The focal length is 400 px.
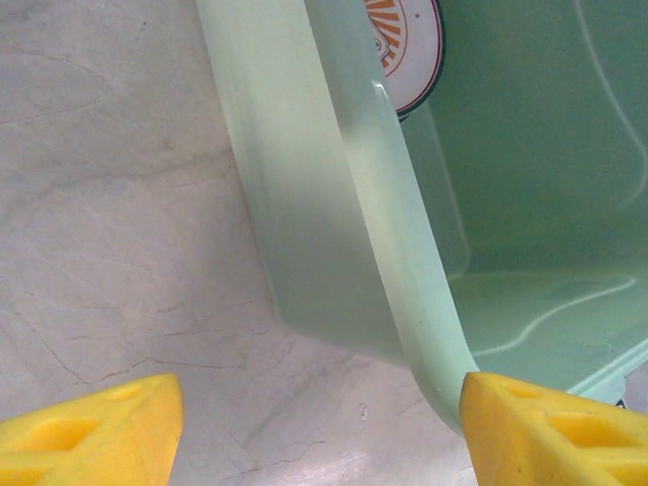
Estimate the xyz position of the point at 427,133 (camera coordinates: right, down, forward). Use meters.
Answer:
(0.104, -0.106, 0.377)

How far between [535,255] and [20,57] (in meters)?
0.381

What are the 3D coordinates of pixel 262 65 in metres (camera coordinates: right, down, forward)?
(-0.027, -0.088, 0.194)

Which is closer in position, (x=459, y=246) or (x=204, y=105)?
(x=204, y=105)

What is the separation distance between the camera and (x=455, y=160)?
0.370 m

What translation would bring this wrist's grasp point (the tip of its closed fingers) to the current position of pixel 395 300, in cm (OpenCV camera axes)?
(2.0, -2.0, 1.7)

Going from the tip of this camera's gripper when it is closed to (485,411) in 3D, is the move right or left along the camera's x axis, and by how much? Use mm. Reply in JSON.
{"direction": "right", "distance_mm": 33}

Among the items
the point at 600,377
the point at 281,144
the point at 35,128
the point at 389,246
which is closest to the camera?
the point at 389,246

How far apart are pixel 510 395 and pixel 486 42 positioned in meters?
0.330

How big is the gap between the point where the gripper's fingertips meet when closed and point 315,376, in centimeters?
20.7

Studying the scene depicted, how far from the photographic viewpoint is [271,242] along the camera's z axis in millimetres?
252

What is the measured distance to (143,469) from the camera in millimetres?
74

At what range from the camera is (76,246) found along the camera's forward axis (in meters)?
0.235

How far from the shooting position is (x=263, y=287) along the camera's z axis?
28.3cm

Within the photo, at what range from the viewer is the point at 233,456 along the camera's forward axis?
10.10 inches

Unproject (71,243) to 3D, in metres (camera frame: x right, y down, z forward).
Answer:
(-0.147, 0.000, 0.234)

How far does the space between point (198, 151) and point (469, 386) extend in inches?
9.54

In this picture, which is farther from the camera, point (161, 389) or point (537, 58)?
point (537, 58)

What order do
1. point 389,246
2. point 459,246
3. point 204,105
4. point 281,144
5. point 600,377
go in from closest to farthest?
point 389,246 → point 600,377 → point 281,144 → point 204,105 → point 459,246

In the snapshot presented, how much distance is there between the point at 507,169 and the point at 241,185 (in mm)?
218

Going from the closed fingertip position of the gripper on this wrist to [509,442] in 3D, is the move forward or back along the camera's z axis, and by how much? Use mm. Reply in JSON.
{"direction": "back", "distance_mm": 22}

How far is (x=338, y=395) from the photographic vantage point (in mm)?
296

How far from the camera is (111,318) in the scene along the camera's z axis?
9.37 inches

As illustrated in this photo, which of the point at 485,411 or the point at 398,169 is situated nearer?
the point at 485,411

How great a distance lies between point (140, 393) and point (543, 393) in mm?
79

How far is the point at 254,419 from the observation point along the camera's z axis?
0.266m

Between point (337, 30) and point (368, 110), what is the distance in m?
0.024
